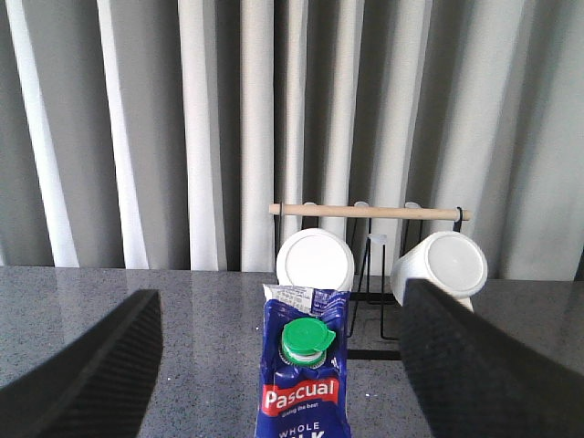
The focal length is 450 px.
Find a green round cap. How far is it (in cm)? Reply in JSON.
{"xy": [307, 337], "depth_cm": 28.8}
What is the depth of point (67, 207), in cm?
68.3
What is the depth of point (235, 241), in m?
0.729
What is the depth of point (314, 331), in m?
0.292
